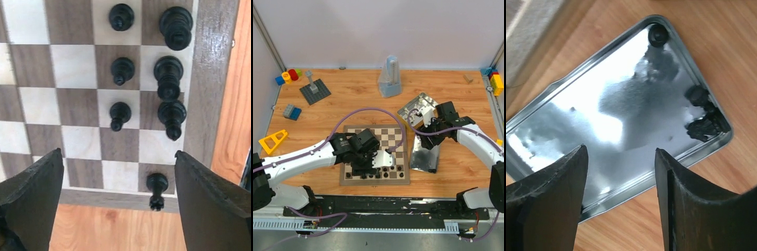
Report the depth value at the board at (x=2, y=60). 0.195 m.
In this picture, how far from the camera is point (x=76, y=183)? The camera is 0.244 m from point (x=76, y=183).
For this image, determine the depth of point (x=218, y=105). 0.193 m, roughly.
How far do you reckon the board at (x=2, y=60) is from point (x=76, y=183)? Around 0.115 m.
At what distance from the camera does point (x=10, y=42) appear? 0.188 m from the camera.
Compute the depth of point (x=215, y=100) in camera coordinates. 0.192 m or so.
